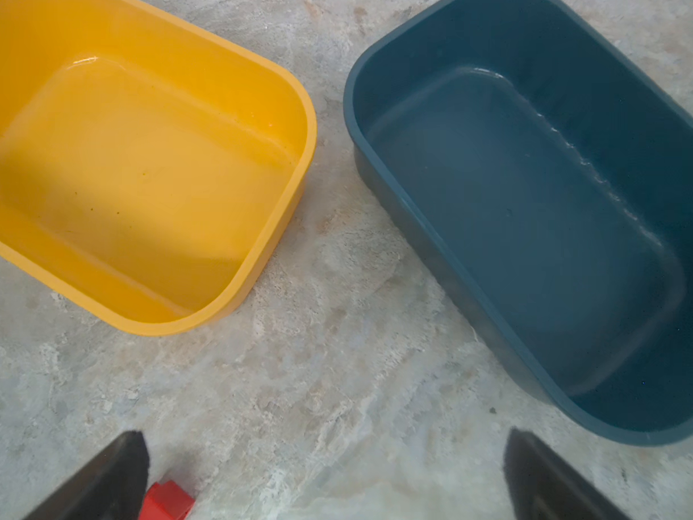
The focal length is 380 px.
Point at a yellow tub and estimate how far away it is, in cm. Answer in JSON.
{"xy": [91, 133], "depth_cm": 29.1}
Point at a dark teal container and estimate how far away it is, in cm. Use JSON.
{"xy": [614, 252], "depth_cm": 25.7}
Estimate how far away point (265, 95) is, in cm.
25.1
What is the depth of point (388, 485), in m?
0.223
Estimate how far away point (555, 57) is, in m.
0.257
